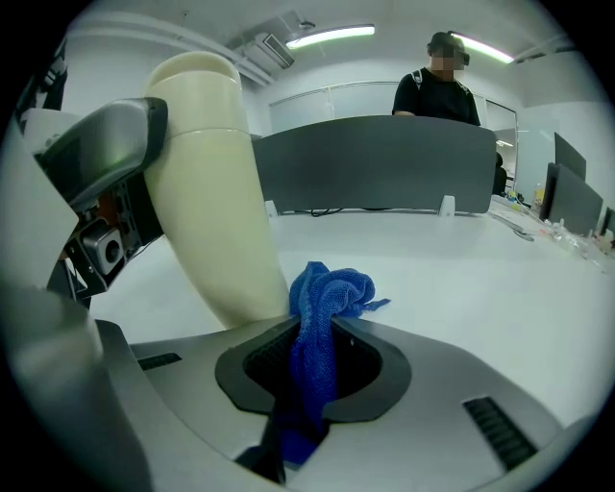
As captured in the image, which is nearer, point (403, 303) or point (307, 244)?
point (403, 303)

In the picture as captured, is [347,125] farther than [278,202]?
No

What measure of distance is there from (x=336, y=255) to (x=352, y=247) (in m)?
0.04

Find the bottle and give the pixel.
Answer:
(208, 183)

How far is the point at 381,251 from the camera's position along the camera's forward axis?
9.47 inches

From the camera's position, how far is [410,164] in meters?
0.30

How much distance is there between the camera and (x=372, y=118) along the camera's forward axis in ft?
0.88

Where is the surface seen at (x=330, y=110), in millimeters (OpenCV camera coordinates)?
(259, -2187, 1859)

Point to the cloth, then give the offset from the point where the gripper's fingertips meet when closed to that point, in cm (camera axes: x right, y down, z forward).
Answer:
[325, 308], offset (1.5, -0.8, -1.1)

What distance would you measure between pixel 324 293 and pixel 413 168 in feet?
1.27

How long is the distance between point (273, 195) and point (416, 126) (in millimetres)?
447

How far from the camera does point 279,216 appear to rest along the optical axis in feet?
1.61

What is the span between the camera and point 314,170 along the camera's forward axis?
0.38 m

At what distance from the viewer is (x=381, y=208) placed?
0.38m

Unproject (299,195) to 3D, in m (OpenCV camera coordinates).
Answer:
(-0.046, -0.151, 0.434)

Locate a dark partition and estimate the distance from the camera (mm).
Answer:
(384,162), 316 mm

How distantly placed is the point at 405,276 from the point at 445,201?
300mm

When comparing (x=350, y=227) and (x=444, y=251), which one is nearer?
(x=444, y=251)

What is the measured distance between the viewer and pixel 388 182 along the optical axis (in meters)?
0.34

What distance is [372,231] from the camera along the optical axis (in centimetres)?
30.6
